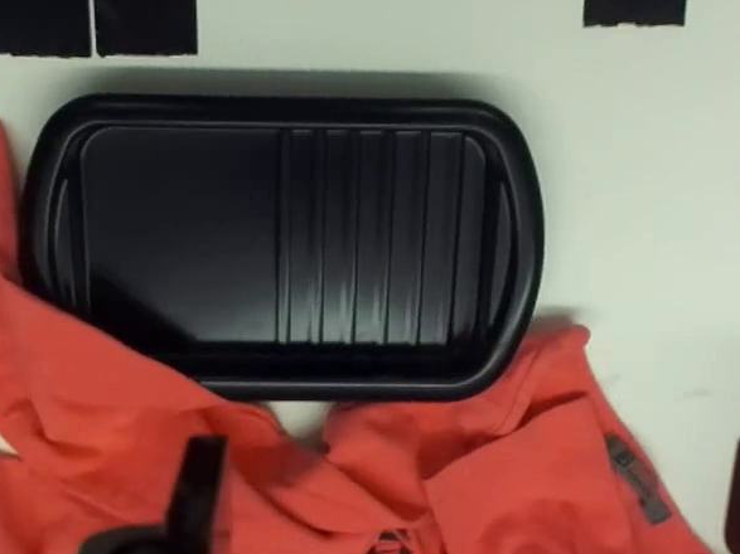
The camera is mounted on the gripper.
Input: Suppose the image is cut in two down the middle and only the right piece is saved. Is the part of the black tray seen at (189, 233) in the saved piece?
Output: no
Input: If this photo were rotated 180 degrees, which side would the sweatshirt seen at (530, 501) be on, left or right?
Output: left
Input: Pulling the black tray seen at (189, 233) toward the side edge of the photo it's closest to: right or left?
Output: left
